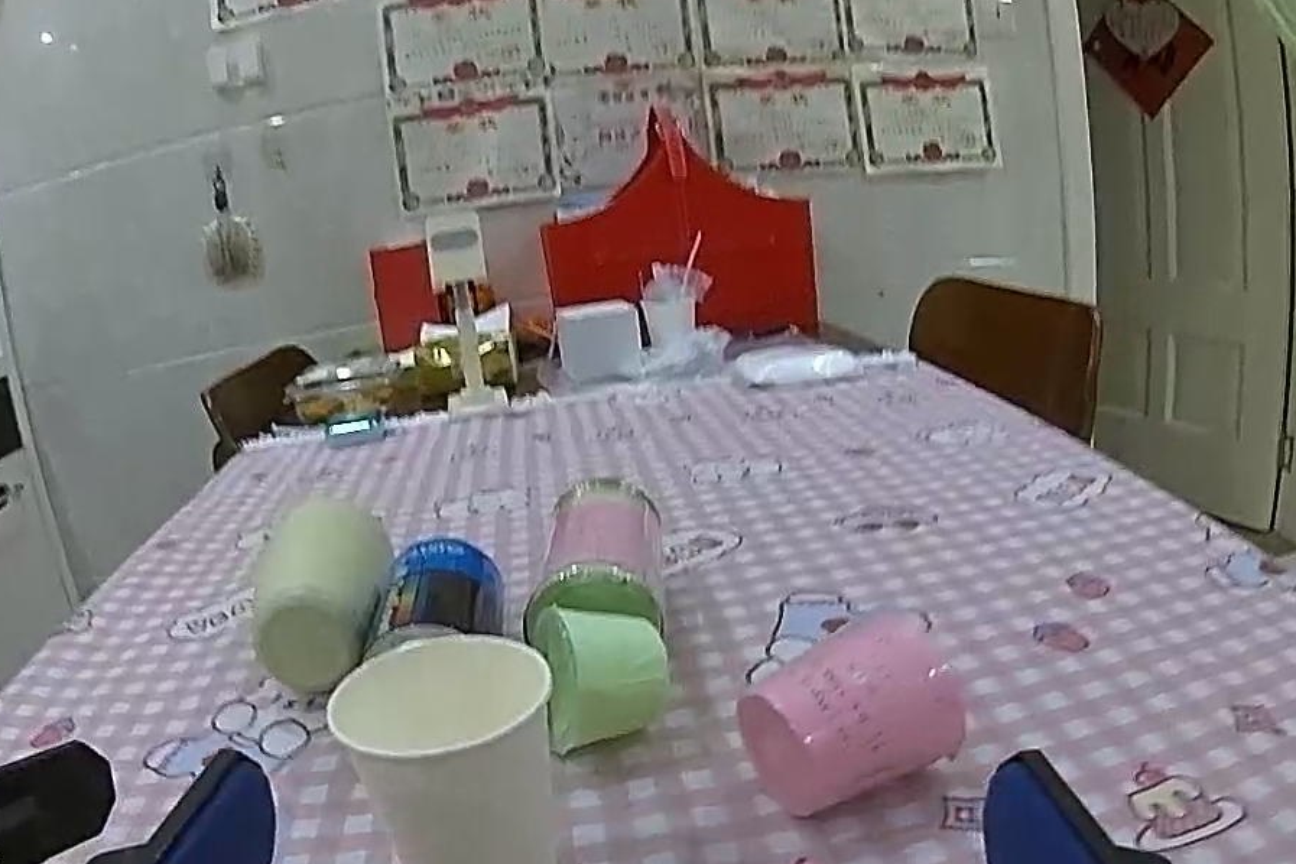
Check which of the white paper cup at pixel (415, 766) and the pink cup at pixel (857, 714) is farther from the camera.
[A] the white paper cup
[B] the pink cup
B

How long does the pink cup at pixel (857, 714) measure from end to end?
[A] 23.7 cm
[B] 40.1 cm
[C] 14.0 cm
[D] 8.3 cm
D

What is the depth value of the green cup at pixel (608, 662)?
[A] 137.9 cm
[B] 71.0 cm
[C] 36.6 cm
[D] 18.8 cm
C

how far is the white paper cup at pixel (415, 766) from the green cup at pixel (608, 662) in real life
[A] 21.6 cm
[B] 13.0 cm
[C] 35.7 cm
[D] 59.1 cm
B

